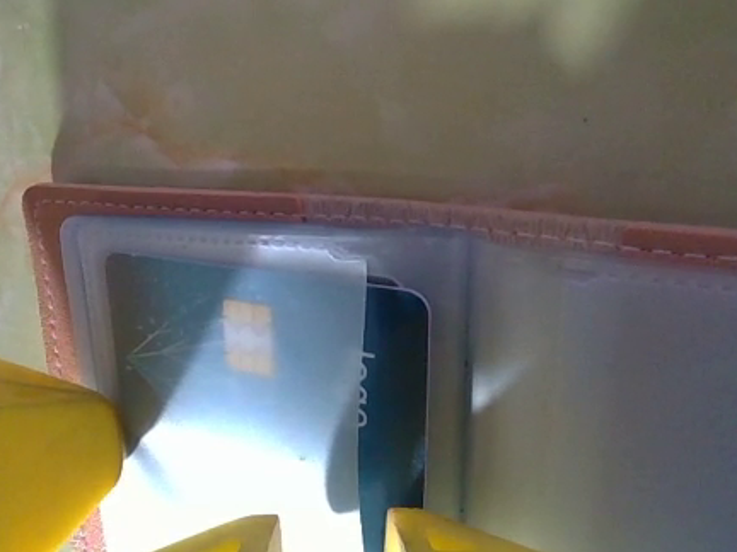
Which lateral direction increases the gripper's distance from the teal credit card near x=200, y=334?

right

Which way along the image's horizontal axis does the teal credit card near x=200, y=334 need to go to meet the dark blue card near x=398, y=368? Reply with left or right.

right

